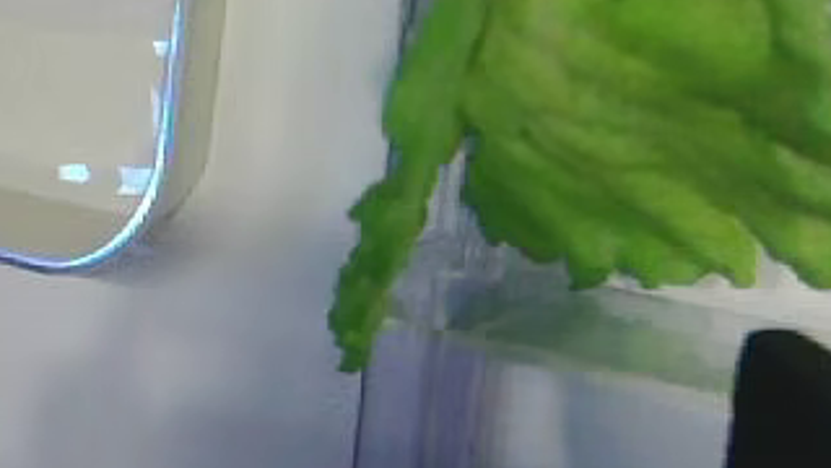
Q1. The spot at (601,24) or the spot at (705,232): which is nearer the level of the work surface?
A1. the spot at (705,232)

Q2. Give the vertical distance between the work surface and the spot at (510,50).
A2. about 55 millimetres

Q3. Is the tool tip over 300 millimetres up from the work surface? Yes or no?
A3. no

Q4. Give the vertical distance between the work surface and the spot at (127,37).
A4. about 0 millimetres

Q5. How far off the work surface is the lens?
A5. about 223 millimetres

